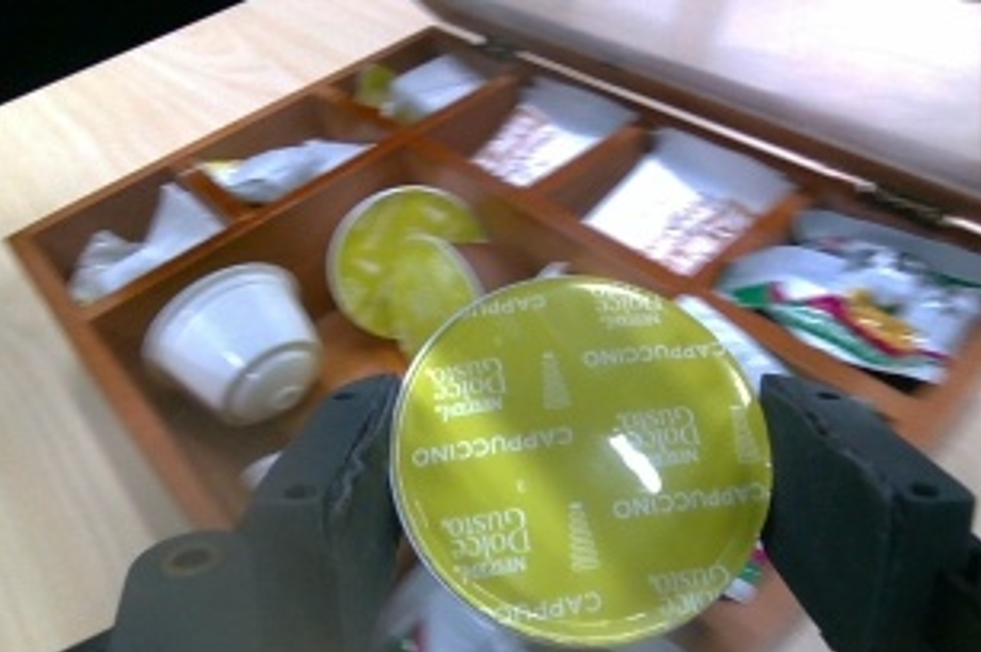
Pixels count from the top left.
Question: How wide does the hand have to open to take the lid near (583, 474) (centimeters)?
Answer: roughly 4.6 cm

